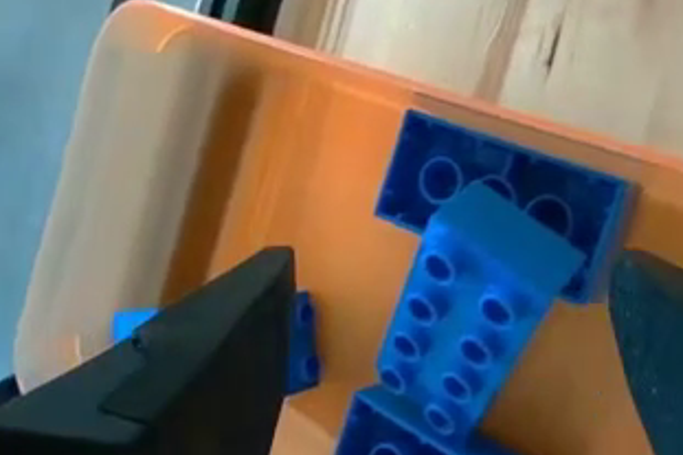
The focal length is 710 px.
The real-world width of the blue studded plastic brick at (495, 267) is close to 1.2 inches.
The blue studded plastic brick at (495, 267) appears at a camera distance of 6.0 inches.
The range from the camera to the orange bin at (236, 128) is 10.1 inches.
